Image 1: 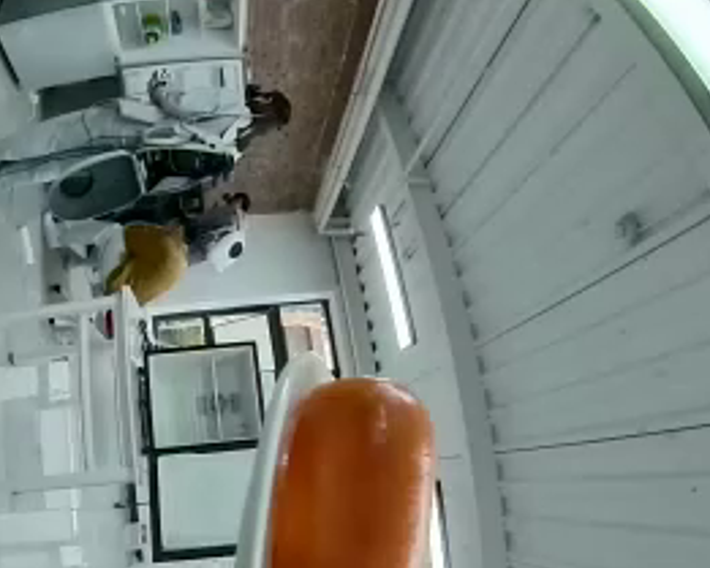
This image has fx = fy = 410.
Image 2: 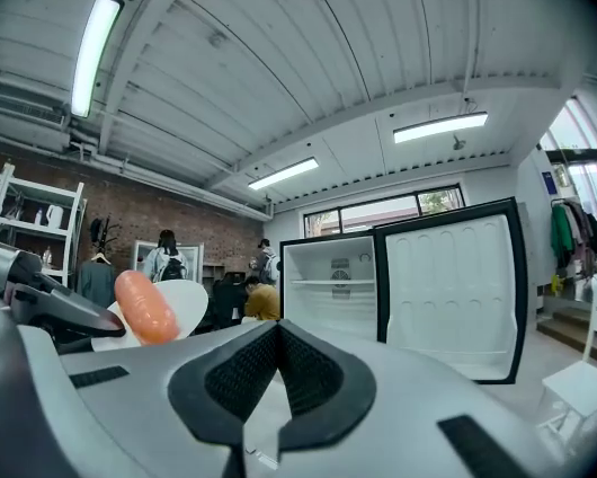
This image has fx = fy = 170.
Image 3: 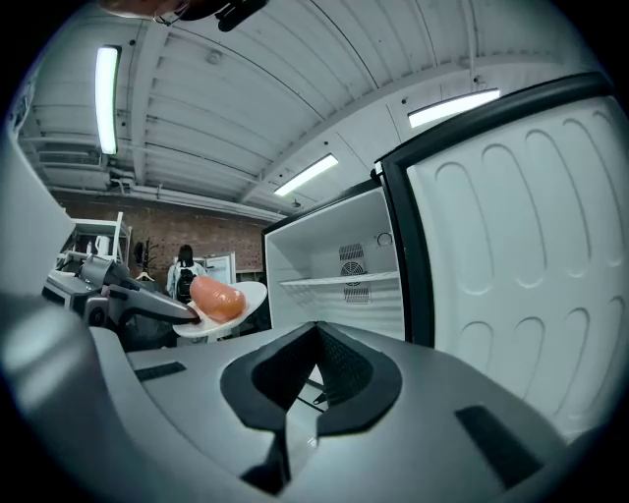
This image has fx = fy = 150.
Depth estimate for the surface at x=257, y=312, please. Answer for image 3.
1.95 metres
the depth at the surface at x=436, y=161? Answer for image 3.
0.12 metres
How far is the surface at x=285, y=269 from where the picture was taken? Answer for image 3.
0.47 metres
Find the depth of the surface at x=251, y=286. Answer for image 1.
4.62 metres
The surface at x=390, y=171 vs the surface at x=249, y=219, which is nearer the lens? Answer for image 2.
The surface at x=390, y=171
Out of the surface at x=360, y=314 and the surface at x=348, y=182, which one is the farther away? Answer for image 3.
The surface at x=348, y=182
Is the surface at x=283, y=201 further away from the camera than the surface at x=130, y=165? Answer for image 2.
Yes
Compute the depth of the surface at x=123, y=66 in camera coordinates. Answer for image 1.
2.35 metres
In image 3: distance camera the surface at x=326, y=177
2.65 metres
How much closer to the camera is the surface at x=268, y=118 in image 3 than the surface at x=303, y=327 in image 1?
3.42 metres
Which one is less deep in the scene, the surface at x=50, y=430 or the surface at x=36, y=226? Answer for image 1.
The surface at x=50, y=430
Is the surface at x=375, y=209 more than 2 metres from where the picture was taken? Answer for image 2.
Yes
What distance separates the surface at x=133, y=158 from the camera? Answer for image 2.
1.83 metres
